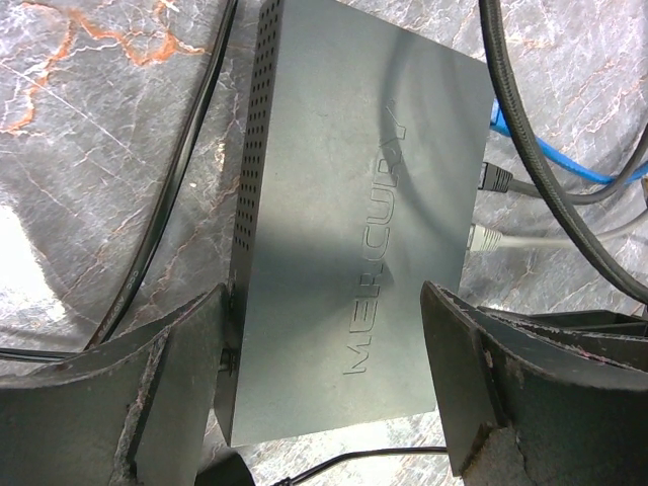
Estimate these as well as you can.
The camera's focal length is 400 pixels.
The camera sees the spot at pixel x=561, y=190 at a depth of 137 mm.
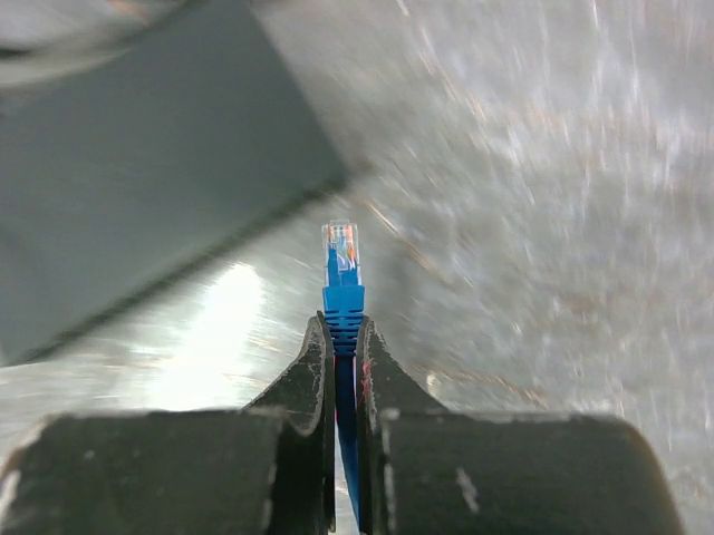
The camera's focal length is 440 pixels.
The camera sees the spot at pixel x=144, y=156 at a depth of 177 mm.
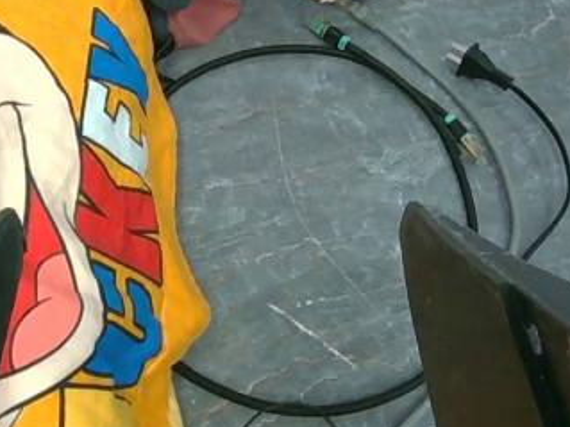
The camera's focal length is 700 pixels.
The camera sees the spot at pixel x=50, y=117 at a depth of 341 mm.
